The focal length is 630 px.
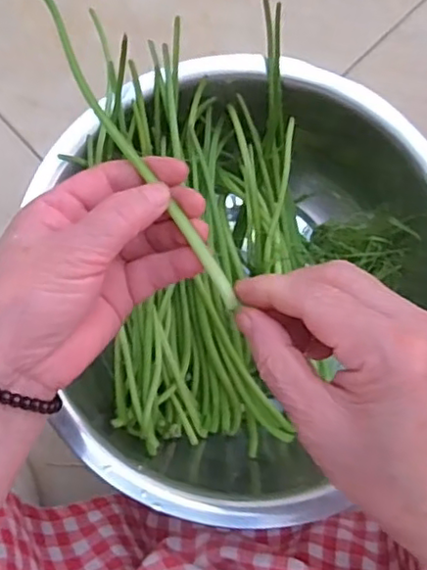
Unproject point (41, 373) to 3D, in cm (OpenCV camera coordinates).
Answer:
(-7.5, 3.8, 27.6)

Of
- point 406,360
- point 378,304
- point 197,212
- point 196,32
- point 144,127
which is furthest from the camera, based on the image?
point 196,32

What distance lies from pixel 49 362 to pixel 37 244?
5.2cm

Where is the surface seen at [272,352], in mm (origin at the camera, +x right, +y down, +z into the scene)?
(25, 27, 268)

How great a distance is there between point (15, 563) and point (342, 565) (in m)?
0.276

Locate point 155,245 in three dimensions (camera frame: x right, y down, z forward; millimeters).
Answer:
(-30, -21, 321)

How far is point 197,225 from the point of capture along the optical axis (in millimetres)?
297

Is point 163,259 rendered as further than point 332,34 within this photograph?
No

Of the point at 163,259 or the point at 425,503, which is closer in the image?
the point at 425,503

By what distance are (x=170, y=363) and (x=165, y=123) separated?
188mm

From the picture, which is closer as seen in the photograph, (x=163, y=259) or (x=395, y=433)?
(x=395, y=433)

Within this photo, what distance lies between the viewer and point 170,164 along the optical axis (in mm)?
301

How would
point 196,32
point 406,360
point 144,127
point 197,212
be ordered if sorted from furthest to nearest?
point 196,32 > point 144,127 > point 197,212 > point 406,360

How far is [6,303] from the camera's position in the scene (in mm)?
256

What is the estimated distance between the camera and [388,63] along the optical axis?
84.4 cm

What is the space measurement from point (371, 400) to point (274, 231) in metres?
0.258

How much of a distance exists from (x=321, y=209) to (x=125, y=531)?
1.060ft

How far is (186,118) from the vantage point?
495 millimetres

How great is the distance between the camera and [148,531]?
56.6 cm

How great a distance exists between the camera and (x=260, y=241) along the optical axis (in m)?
0.488

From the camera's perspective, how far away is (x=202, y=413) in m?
0.516

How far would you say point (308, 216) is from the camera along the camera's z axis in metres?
0.583

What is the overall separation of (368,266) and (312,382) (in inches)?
12.03
